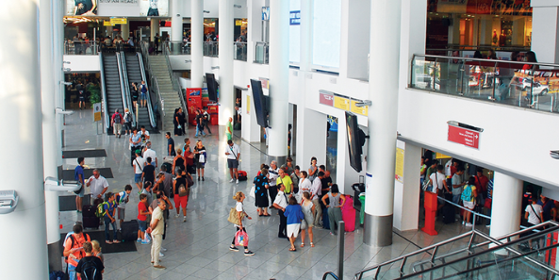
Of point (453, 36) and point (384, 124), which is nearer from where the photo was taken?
point (384, 124)

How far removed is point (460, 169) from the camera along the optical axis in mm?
15335

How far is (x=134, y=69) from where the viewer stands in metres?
31.4

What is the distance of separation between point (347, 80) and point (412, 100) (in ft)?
9.47

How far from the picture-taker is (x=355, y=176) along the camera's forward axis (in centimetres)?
1563

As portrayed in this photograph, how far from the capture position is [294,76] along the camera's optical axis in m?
18.5

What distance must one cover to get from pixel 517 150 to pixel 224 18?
57.5 ft

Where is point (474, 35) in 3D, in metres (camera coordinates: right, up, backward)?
(6.83, 3.66, -21.70)

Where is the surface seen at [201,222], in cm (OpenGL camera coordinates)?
(-170, -178, -1326)

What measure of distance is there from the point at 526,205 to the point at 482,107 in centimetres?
378

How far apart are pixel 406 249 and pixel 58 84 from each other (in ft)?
29.7

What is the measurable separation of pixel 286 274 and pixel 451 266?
402 cm

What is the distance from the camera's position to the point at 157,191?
12.8 m

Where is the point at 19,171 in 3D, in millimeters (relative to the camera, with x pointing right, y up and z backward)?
(-1986, -237, -4647)

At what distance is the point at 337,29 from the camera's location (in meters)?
15.9

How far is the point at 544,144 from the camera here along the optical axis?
8.88 meters

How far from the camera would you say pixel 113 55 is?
32.5 meters

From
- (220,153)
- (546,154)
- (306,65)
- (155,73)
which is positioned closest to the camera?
(546,154)

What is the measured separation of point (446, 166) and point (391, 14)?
5333 mm

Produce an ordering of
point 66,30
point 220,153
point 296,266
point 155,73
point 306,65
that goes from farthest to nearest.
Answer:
point 66,30 → point 155,73 → point 220,153 → point 306,65 → point 296,266

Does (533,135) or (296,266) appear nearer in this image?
(533,135)

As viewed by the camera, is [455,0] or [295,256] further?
[455,0]

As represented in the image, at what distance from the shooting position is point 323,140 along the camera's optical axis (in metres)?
17.8
